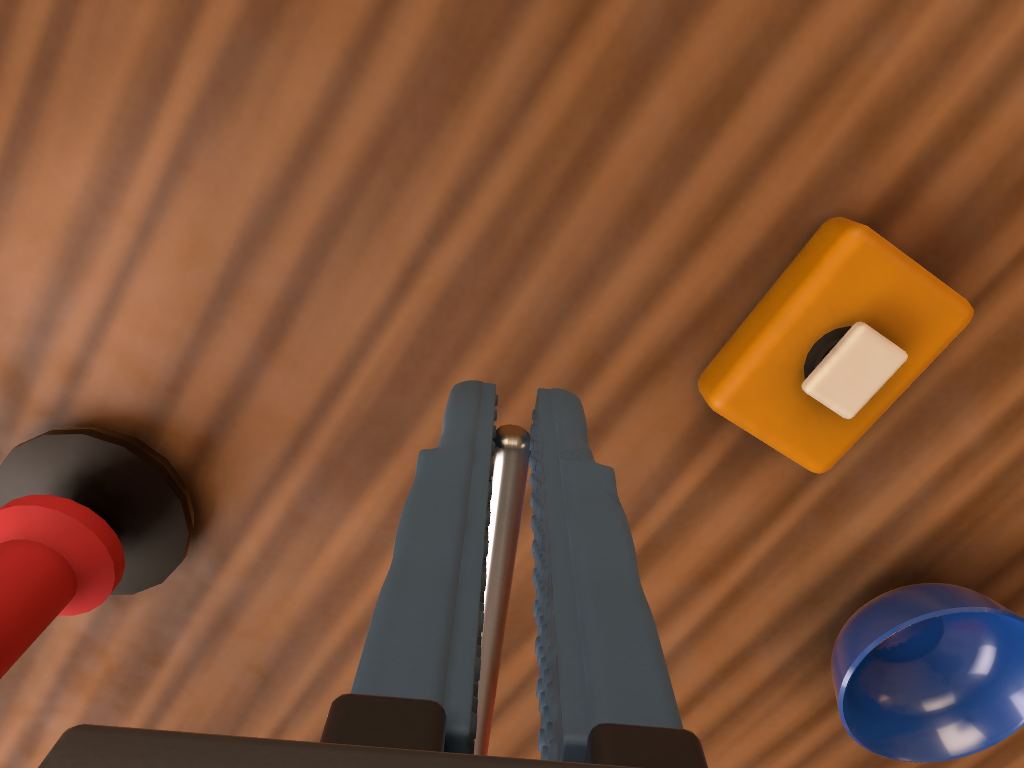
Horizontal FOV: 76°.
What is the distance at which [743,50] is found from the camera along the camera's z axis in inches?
11.70

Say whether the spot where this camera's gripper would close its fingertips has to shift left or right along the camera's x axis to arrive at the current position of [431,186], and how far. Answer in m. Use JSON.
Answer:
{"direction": "left", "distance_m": 0.040}

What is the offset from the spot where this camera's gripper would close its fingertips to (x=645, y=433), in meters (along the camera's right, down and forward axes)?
(0.075, 0.020, 0.204)

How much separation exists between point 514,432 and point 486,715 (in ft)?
0.304

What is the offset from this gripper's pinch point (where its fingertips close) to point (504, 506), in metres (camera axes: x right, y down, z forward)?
(-0.002, 0.023, -0.002)

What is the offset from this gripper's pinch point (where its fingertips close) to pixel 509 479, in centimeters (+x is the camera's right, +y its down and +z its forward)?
(-0.1, 1.6, -0.5)

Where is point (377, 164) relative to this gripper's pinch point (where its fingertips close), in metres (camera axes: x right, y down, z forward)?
(-0.065, -0.113, 0.149)

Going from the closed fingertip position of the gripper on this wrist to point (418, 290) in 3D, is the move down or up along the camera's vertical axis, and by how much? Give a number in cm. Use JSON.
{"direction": "up", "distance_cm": 5.6}

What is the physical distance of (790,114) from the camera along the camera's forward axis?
1.008 feet

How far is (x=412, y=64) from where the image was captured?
0.985ft

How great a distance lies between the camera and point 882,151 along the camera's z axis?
313mm

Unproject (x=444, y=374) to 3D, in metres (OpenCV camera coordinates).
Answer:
(-0.037, -0.005, 0.359)

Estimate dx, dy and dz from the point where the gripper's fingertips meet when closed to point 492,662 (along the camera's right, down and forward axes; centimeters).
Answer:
(-0.6, 7.1, 1.9)

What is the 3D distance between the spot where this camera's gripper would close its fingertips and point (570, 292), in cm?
18.4

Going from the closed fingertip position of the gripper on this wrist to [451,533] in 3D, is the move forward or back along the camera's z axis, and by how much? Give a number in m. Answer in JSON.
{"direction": "back", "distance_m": 0.064}

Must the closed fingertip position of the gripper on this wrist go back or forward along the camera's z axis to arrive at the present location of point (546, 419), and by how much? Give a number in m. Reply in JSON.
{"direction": "back", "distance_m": 0.020}

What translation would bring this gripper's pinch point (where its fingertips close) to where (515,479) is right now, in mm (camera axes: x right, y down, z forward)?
(0, 16, -5)

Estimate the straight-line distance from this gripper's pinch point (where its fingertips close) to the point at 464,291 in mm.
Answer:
183
